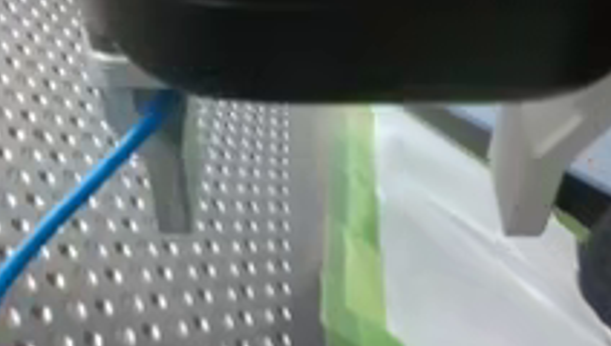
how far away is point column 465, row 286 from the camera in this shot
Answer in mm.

581 millimetres

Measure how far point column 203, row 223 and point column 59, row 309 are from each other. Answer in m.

0.120 metres

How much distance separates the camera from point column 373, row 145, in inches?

27.2 inches

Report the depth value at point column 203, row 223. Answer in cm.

41.8 centimetres

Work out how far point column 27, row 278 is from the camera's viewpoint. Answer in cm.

30.9 centimetres

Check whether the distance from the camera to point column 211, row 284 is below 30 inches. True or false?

True

